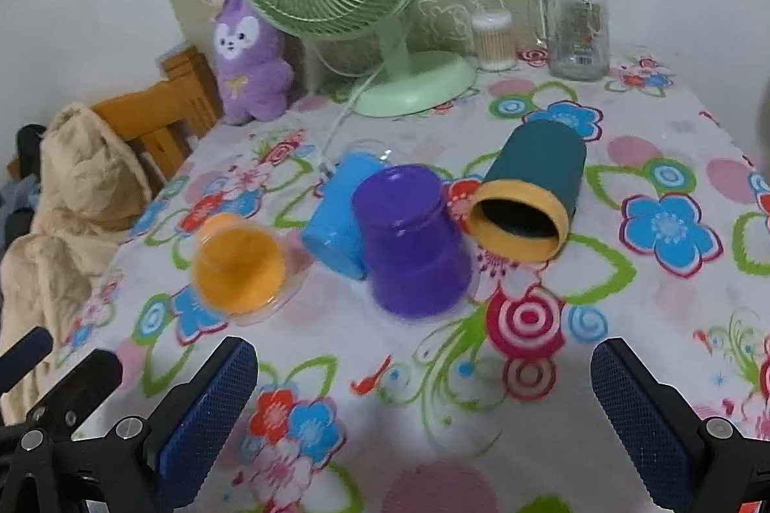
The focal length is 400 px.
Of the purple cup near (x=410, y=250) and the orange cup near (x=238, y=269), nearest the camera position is the purple cup.
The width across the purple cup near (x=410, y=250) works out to 5.7 centimeters.
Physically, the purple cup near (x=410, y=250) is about 9.4 centimeters in length.
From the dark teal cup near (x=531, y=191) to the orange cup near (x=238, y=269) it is 22.6 centimeters.
